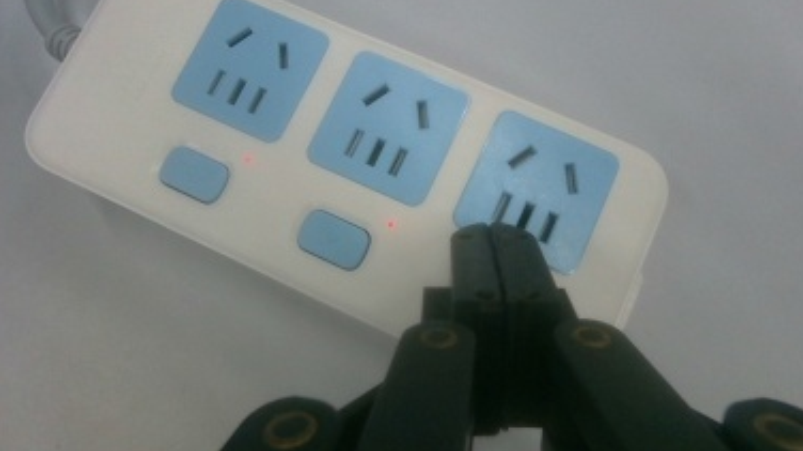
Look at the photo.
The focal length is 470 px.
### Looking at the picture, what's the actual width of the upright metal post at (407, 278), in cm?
not in this picture

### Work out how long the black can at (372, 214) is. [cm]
no black can in this image

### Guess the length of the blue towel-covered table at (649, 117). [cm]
not in view

